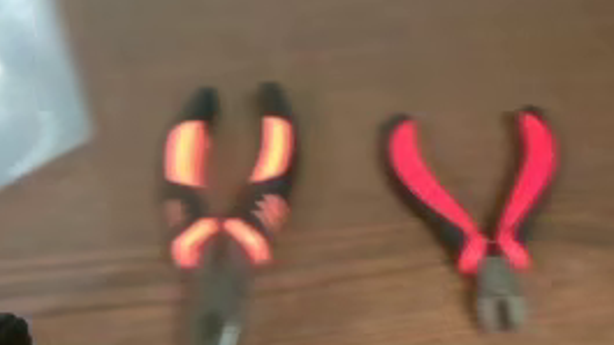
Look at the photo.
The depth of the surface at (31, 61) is 29.9 cm.
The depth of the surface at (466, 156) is 32.1 cm.
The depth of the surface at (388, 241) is 29.5 cm.
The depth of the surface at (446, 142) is 32.8 cm.
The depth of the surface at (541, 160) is 29.7 cm.
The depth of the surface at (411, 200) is 30.7 cm.
